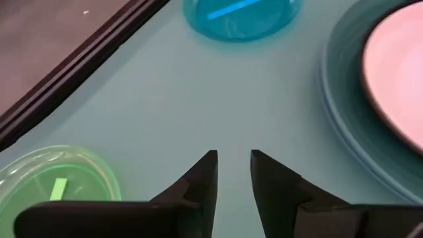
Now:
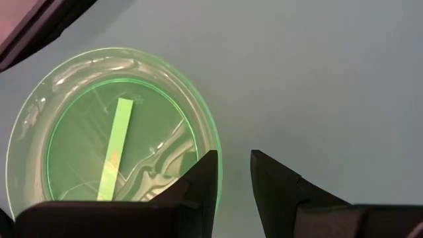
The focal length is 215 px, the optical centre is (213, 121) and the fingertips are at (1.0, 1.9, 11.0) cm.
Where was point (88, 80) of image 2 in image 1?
[32, 171]
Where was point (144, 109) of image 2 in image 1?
[75, 183]
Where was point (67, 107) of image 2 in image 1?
[14, 192]
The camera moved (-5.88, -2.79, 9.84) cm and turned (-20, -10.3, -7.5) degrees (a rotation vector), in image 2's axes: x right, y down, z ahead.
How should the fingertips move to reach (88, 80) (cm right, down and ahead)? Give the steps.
In image 1: (32, 171)
Lens distortion: small
Without the rotation = (32, 171) rotated by (20, 10.3, 7.5) degrees = (90, 75)
Shift in y = 75 - 80 = -5 px, too small to triangulate
Estimated depth ≈ 16.1 cm
Right of the camera = (x - centre x) * depth / focal length = (88 - 213) * 16.1 / 215 = -9.4 cm
Down from the camera = (y - centre y) * depth / focal length = (80 - 121) * 16.1 / 215 = -3.1 cm
From the fingertips = (right, down, depth) - fingertips = (-9.4, -3.1, 16.1) - (1.0, 1.9, 11.0) = (-10.4, -5.0, 5.1) cm
Between the fingers? no
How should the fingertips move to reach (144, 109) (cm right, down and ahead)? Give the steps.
In image 1: (75, 183)
Lens distortion: small, but there's too little parallax to triangulate reliably
Estimated depth ≈ 15.0 cm
Right of the camera = (x - centre x) * depth / focal length = (144 - 213) * 15.0 / 215 = -4.8 cm
Down from the camera = (y - centre y) * depth / focal length = (109 - 121) * 15.0 / 215 = -0.8 cm
From the fingertips = (right, down, depth) - fingertips = (-4.8, -0.8, 15.0) - (1.0, 1.9, 11.0) = (-5.8, -2.7, 4.0) cm
Between the fingers? no
